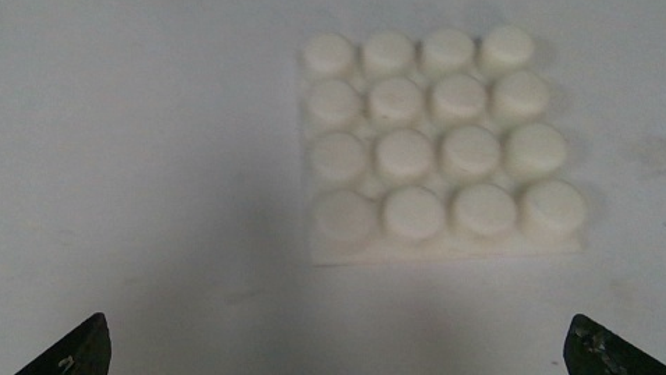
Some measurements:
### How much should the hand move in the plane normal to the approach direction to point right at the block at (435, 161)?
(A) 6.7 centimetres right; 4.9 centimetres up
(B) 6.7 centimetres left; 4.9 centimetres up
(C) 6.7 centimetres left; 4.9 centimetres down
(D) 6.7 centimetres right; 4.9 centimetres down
D

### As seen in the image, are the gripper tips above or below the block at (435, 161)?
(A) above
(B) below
B

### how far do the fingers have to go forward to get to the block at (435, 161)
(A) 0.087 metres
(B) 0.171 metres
B

